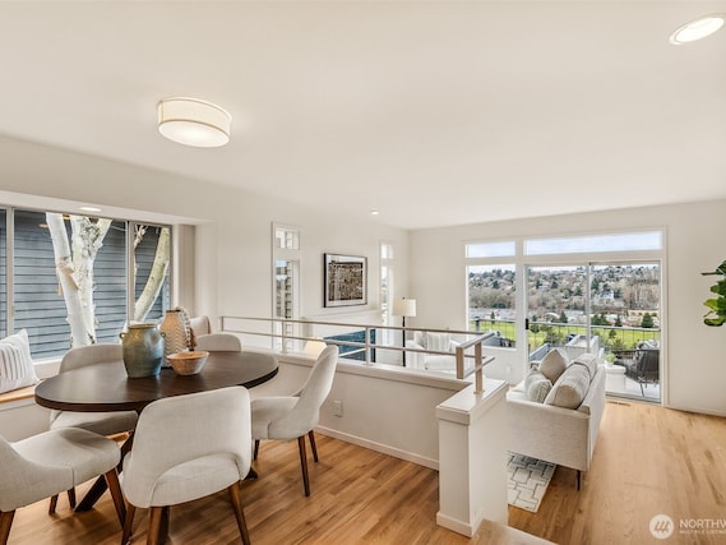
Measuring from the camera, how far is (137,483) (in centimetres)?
148

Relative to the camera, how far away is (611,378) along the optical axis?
17.6ft

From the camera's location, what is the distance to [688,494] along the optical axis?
2.83 metres

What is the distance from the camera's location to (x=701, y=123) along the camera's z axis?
2.43 metres

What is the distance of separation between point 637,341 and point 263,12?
600cm

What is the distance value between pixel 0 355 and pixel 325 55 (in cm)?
323

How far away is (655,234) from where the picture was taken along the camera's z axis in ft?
16.6

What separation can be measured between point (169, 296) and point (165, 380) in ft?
7.97

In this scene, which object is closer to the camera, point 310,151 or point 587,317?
point 310,151

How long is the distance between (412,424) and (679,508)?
1983 mm

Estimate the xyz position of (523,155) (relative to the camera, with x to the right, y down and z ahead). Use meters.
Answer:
(1.31, -0.96, 3.03)

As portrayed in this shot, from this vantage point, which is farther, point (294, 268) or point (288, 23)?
point (294, 268)

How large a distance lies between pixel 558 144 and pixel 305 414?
8.65ft

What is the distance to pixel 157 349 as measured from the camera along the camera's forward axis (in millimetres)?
2079

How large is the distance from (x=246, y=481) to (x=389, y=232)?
490cm

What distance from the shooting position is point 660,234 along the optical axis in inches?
197

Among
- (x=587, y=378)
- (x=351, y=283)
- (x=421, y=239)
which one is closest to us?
(x=587, y=378)

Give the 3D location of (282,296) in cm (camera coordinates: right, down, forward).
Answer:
(-104, 31, 473)

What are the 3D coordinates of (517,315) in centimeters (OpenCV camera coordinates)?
(254, 72, 611)

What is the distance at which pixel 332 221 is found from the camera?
540 centimetres

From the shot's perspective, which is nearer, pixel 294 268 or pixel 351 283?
pixel 294 268

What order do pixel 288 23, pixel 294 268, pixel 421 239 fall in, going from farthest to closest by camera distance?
1. pixel 421 239
2. pixel 294 268
3. pixel 288 23

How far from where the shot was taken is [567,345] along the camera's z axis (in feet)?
18.6
